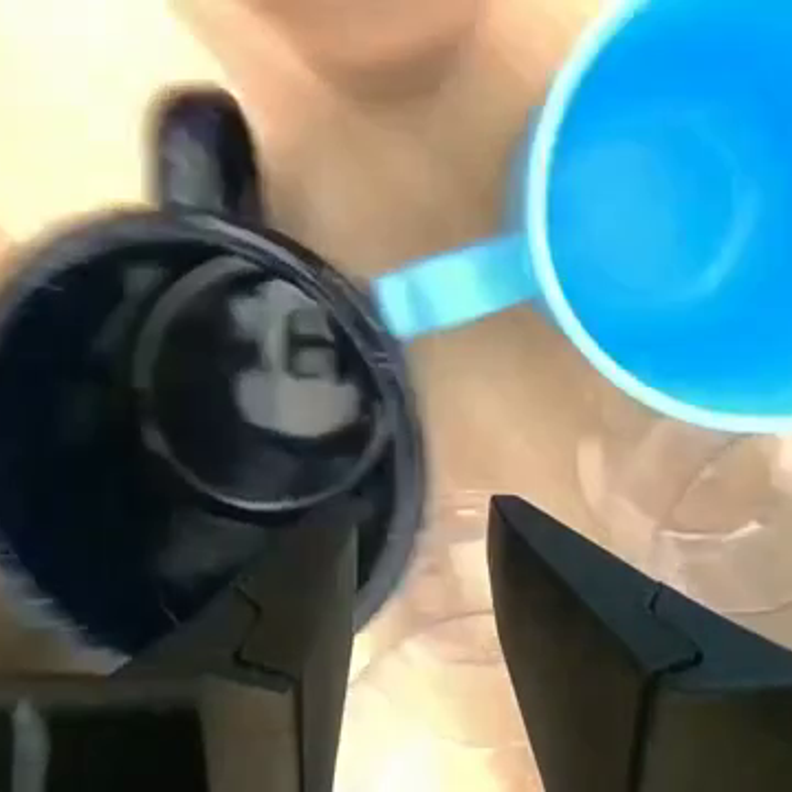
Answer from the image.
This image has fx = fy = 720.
Input: From the fingertips, how would one move along the gripper's axes to arrive at the blue mug seen at (768, 199)? Answer in cm.
Output: right: 9.6 cm; up: 4.0 cm; forward: 10.0 cm
Input: Check whether the end effector's approach axis comes within 5 cm of the dark mug seen at (194, 419). Yes or no?
Output: no
Input: If I'm looking through this camera, how far away is the dark mug seen at (194, 419)? Answer in cm.
Output: approximately 23.2 cm
